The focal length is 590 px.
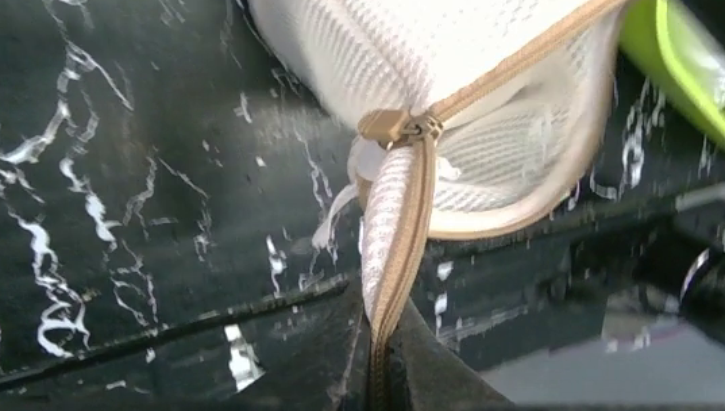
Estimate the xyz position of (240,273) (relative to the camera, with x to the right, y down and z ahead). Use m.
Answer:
(-0.079, 0.045, 0.388)

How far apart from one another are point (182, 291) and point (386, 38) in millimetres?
246

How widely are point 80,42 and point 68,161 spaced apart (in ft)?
0.21

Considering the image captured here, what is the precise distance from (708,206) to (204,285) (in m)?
0.48

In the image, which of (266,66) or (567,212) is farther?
(567,212)

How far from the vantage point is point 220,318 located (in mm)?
395

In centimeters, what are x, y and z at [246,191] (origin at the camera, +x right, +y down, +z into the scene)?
(-7.2, -0.9, 36.8)

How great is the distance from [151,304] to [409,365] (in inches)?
12.63

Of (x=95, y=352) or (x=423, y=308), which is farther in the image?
(x=423, y=308)

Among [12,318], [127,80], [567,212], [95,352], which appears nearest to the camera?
[127,80]

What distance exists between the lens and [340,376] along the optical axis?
0.08 metres

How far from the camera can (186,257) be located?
1.210 ft

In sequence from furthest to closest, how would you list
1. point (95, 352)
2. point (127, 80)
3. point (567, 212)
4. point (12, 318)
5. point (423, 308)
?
point (567, 212) > point (423, 308) > point (95, 352) > point (12, 318) > point (127, 80)

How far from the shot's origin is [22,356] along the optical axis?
1.149 feet

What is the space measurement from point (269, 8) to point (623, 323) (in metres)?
0.47

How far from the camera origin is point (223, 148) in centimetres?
35.3

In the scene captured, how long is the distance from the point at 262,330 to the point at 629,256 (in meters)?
0.34

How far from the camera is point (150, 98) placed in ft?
1.07

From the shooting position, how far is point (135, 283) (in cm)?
36.2

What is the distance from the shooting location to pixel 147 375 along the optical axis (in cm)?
38.9

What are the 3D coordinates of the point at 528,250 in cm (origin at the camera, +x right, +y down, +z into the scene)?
(14.0, 3.8, 48.6)

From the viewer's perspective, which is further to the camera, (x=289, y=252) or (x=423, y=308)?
(x=423, y=308)

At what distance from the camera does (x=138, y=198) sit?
345mm
